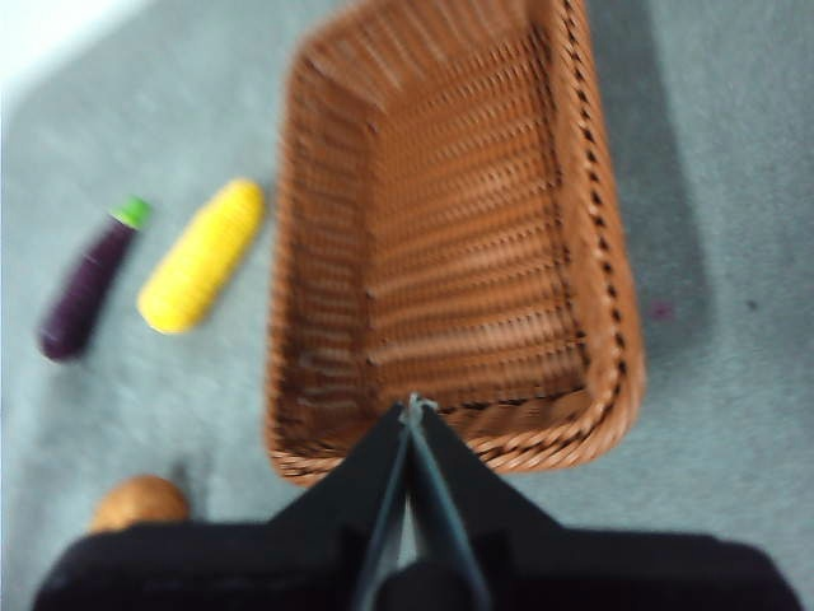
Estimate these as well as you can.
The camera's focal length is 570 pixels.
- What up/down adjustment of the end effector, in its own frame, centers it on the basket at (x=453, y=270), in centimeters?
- 2.7 cm down
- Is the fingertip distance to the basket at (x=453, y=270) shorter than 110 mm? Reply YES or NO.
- NO
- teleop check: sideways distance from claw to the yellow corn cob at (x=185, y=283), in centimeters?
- 17.5 cm to the left
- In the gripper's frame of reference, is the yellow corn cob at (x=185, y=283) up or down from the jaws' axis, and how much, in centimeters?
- 7.0 cm down
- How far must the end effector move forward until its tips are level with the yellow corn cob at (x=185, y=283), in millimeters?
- 307 mm
